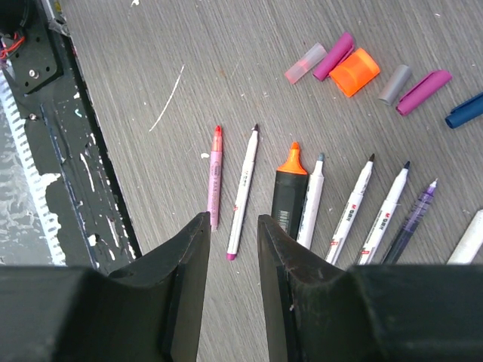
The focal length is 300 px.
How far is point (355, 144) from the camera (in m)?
0.26
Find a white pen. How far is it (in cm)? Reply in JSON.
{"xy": [373, 240], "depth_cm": 24.8}
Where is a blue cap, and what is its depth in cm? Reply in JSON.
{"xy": [469, 109], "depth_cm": 22.0}
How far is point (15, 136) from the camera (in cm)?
39.2
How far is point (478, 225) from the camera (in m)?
0.22
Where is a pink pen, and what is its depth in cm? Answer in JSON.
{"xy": [215, 158], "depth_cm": 29.1}
